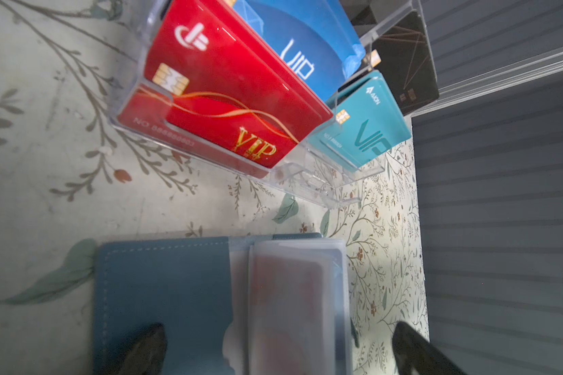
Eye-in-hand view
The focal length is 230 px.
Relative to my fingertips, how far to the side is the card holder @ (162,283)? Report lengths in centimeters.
left 5.1
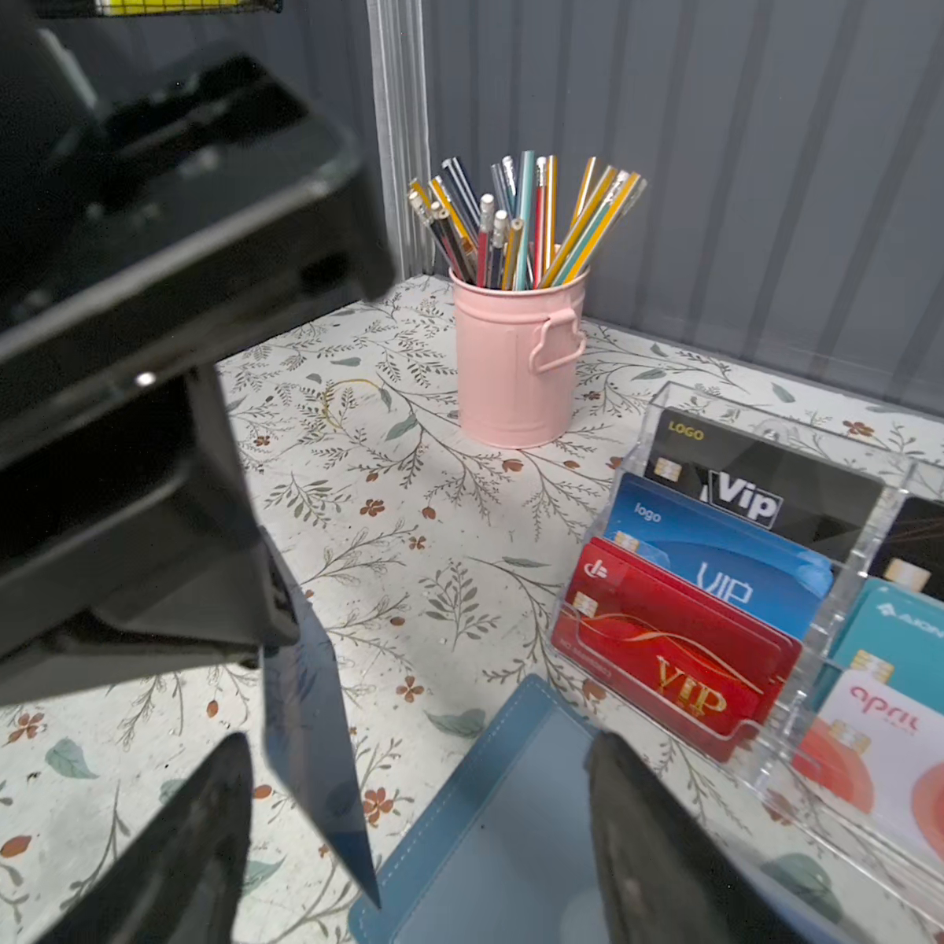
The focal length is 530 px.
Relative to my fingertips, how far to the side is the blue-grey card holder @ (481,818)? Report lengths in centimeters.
right 2.2
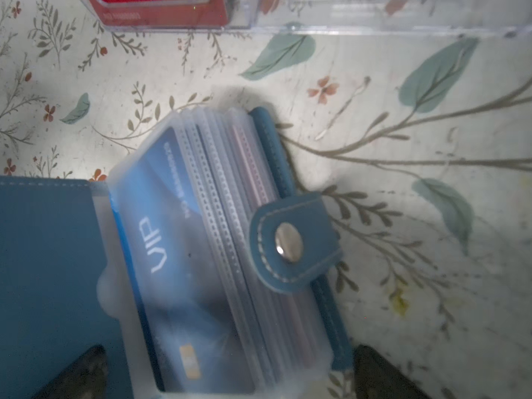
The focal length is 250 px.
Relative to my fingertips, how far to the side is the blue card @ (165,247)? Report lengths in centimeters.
left 2.3
